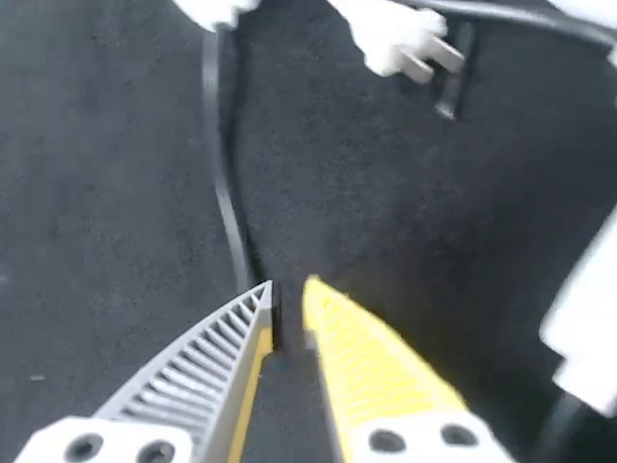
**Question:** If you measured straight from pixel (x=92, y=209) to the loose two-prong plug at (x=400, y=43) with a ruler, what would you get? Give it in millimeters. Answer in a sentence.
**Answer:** Between pixel (x=92, y=209) and the loose two-prong plug at (x=400, y=43), the distance is 112 mm.

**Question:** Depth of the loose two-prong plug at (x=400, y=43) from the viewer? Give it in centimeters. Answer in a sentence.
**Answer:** The depth of the loose two-prong plug at (x=400, y=43) is 11.0 cm.

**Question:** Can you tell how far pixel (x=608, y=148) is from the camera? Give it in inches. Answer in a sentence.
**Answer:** Measured from the camera, pixel (x=608, y=148) is 3.8 in away.

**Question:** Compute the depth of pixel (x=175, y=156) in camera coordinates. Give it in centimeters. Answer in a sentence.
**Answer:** From where the picture was taken, pixel (x=175, y=156) is about 14.0 cm away.

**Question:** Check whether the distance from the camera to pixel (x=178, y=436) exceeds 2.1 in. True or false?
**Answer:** True

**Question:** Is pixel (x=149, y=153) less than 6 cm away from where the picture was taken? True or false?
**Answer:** False

